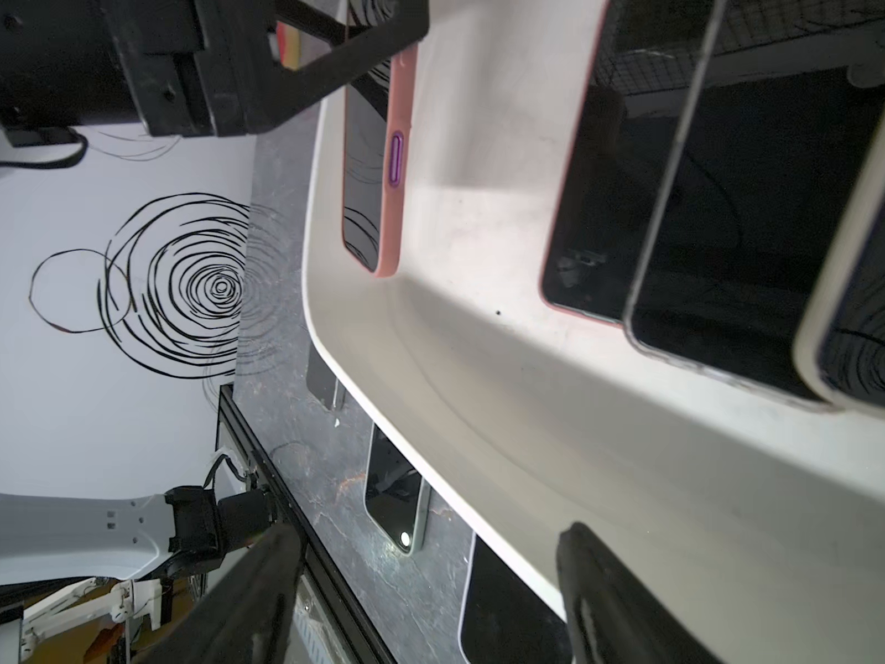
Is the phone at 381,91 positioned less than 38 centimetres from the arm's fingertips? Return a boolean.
true
